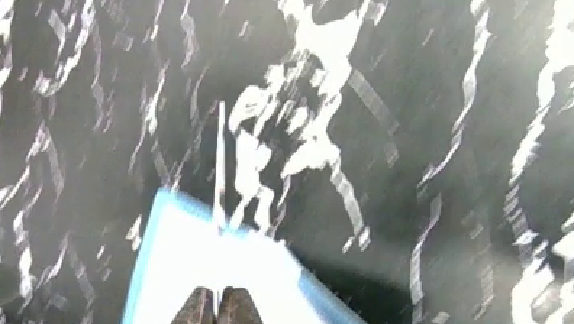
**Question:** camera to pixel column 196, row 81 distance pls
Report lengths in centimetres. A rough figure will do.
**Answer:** ~31 cm

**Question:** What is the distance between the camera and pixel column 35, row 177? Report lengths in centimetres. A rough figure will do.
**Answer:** ~38 cm

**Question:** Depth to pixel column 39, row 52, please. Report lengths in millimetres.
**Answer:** ~369 mm

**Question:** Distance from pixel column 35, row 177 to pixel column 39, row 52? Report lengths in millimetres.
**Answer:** ~75 mm

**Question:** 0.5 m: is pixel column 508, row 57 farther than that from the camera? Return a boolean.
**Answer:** false

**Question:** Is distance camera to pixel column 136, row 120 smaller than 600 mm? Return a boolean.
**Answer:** true

